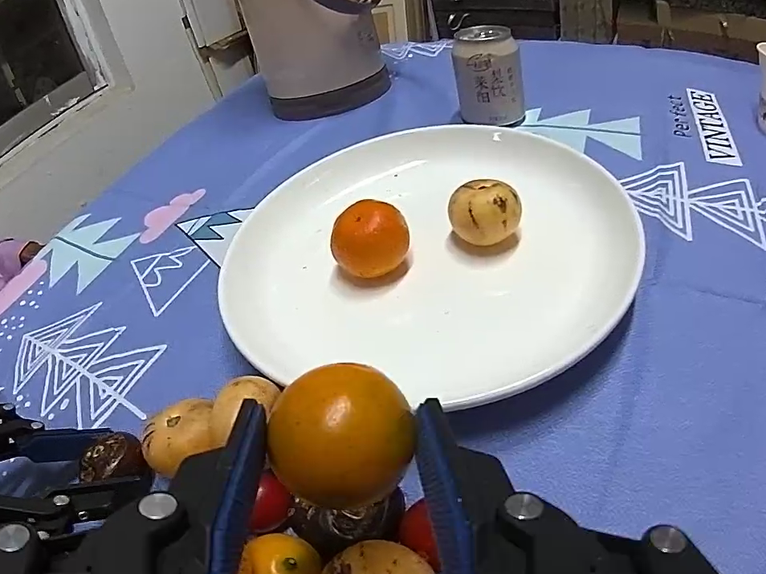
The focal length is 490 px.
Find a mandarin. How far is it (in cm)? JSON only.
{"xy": [368, 238], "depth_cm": 28.1}
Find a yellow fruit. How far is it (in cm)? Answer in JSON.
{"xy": [483, 211], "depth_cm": 27.3}
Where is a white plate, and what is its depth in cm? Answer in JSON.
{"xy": [347, 342], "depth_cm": 27.3}
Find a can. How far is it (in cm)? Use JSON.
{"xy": [489, 77], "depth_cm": 39.8}
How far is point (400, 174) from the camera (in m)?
0.378
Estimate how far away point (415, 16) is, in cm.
129.4
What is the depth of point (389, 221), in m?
0.281
